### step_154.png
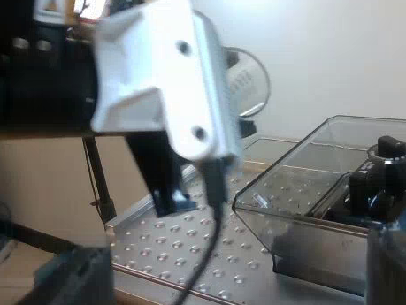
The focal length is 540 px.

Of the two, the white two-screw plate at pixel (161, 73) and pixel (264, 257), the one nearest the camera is the white two-screw plate at pixel (161, 73).
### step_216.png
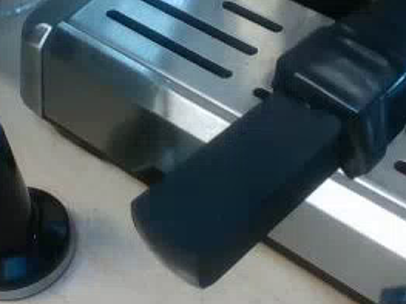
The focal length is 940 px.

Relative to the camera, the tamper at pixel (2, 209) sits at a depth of 35.1 centimeters.
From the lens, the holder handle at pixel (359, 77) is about 20.7 centimeters away.
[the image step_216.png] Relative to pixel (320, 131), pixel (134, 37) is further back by 17.8 centimeters.
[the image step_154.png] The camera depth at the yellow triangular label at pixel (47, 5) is 28.5 centimeters.
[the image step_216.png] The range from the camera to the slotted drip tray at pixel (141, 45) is 37.8 centimeters.
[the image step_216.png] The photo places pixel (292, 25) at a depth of 37.8 centimeters.
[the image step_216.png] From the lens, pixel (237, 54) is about 37.0 centimeters away.
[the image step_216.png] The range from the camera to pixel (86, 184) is 40.8 centimeters.
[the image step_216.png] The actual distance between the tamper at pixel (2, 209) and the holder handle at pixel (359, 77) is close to 18.4 centimeters.
